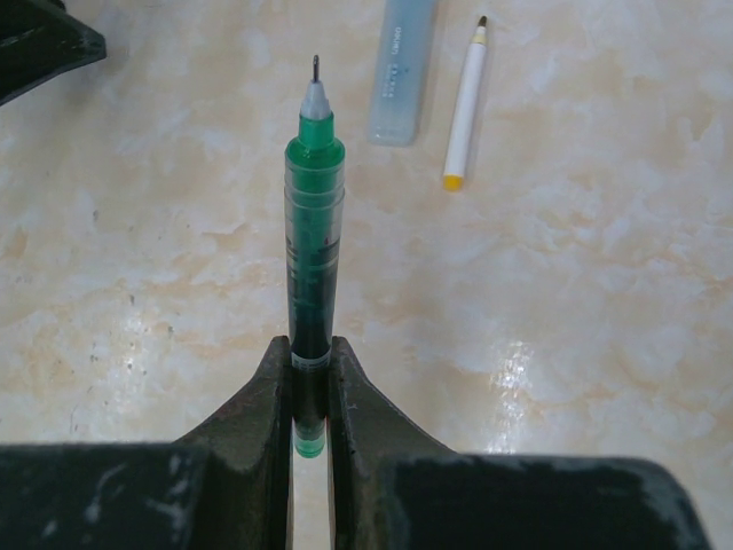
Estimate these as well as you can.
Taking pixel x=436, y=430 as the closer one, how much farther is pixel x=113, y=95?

I'd say 4.1 cm.

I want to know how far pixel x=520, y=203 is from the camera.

Roughly 24.6 cm.

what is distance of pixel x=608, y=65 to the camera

The camera is 24.5 cm from pixel x=608, y=65.

